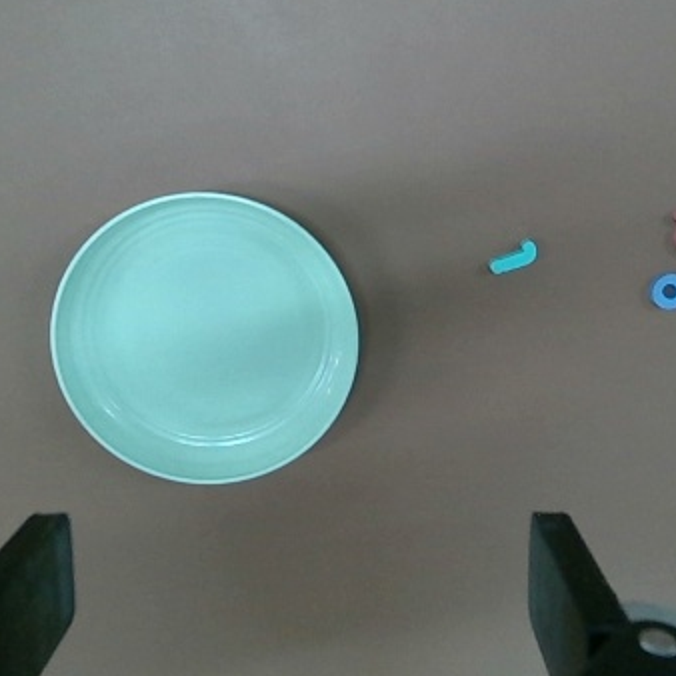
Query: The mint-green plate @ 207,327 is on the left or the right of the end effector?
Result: left
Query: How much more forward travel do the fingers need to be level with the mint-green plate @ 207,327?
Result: 354mm
